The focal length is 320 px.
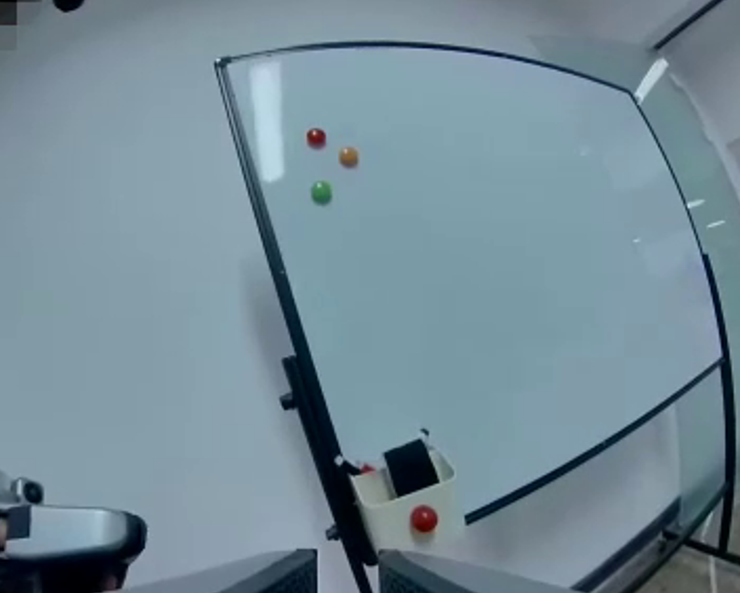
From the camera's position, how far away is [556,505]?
796 mm

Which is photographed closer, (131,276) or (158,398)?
(158,398)

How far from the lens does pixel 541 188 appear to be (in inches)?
23.36

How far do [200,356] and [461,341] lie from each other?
61.1 cm

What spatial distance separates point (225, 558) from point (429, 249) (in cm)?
85.4

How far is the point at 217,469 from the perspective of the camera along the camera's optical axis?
2.098 feet

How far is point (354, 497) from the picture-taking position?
13.25 inches

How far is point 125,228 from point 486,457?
1.02m

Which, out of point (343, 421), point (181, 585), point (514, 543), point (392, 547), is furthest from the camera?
point (514, 543)

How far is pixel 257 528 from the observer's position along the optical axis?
2.013 feet

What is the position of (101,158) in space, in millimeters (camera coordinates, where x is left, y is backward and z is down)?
(791, -806, -477)

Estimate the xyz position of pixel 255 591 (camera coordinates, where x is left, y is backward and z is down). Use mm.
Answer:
(29, -54, 73)

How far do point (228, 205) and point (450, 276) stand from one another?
2.141 feet

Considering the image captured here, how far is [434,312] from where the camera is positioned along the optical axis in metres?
0.47

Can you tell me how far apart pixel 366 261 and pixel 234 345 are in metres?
0.46

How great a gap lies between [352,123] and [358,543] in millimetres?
652

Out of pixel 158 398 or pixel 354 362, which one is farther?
pixel 158 398

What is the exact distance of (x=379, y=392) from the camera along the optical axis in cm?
42.1

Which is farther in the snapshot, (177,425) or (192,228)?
(192,228)

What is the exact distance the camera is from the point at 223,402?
69.3 cm

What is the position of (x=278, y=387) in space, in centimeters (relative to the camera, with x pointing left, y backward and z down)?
(22.5, -73.2, 21.7)

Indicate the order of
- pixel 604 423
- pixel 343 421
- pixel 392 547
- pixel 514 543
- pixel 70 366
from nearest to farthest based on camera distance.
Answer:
pixel 392 547 < pixel 343 421 < pixel 604 423 < pixel 70 366 < pixel 514 543

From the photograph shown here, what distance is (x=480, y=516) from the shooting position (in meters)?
0.40
